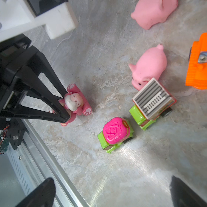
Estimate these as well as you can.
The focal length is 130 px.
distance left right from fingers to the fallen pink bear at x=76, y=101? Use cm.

4.9 centimetres left.

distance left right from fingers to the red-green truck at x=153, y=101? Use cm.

3.9 centimetres right.

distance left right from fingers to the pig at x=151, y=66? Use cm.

4.2 centimetres right.

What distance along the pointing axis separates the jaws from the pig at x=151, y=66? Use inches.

3.1 inches.

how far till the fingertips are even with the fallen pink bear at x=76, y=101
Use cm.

10.1 centimetres.

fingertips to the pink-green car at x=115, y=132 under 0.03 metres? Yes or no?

No.

